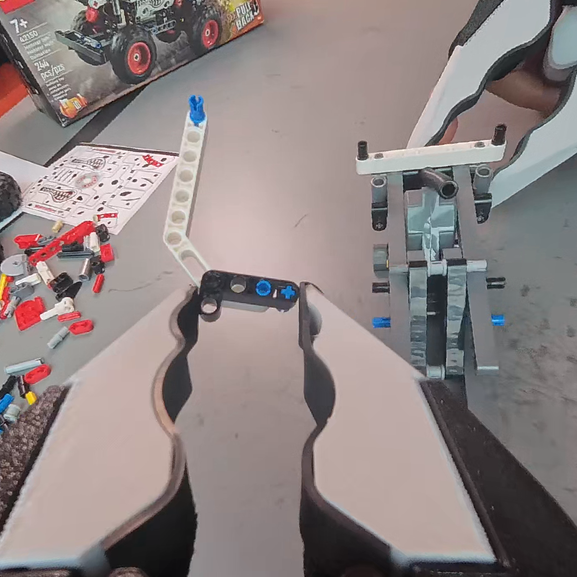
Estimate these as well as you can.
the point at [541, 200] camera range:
29.2 cm
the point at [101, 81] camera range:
48.6 cm
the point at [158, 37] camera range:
49.9 cm
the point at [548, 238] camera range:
27.1 cm
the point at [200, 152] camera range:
16.5 cm
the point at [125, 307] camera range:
29.3 cm
